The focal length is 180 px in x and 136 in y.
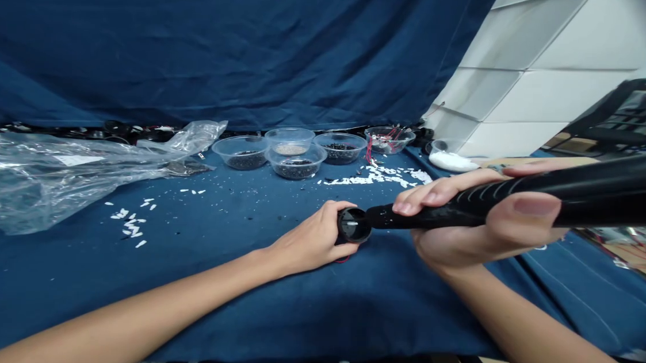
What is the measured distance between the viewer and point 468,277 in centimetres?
15.6

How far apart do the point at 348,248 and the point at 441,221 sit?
0.410 feet

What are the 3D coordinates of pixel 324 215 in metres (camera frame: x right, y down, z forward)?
(0.001, 0.058, 0.228)

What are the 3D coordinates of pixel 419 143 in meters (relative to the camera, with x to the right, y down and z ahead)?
(0.296, -0.159, 0.601)

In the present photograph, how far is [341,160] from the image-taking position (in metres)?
0.474

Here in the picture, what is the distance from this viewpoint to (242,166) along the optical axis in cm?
43.4

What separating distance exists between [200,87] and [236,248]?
1.777 feet

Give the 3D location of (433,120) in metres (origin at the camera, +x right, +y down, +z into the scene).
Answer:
(0.353, -0.261, 0.626)

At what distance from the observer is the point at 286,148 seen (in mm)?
547

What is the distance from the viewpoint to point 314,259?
209 millimetres

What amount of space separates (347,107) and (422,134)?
0.275 metres

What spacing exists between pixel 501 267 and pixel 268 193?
0.389 m

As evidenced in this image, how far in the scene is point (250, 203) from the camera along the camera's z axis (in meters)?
0.335

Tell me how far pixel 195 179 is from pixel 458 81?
2.441 ft

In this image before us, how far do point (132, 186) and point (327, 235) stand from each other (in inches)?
17.62

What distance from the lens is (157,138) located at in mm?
465

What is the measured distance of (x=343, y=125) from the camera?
58.8cm

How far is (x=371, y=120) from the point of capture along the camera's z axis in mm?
592
